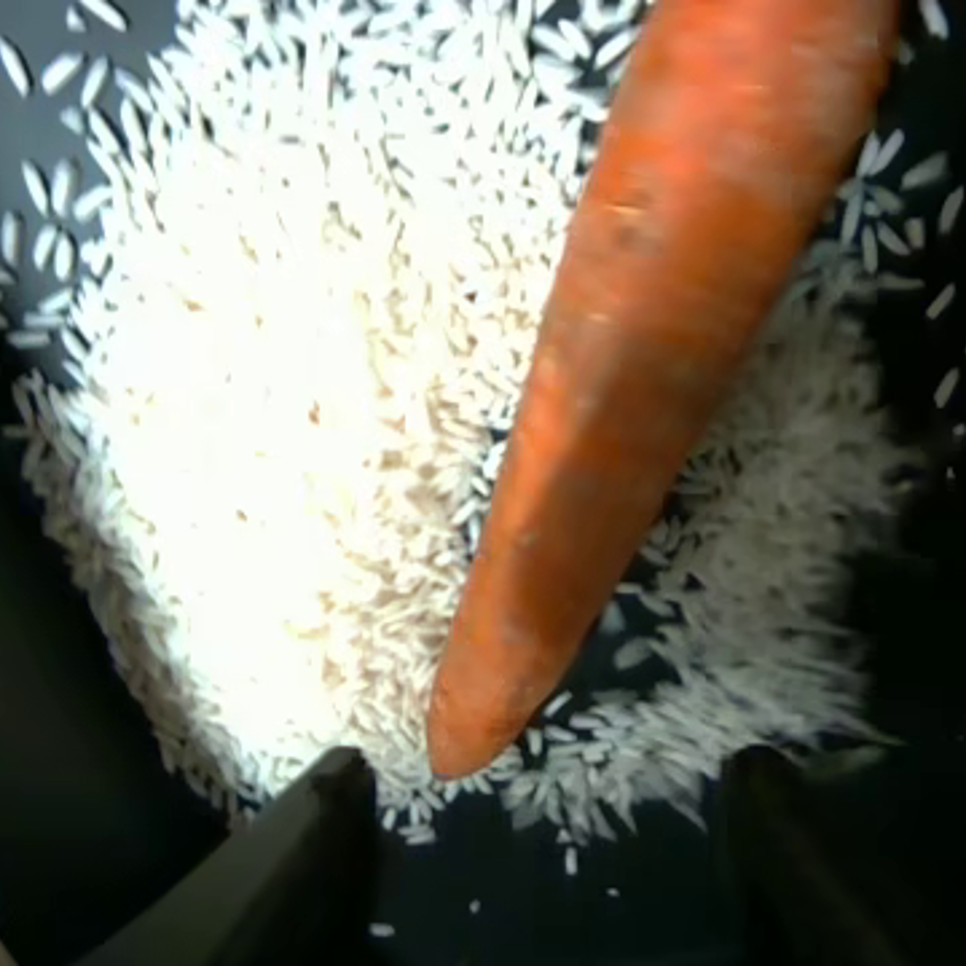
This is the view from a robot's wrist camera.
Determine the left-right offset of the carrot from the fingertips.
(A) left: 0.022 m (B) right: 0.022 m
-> B
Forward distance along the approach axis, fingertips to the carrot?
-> 0.030 m
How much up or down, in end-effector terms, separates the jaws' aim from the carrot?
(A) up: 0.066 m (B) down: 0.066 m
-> A
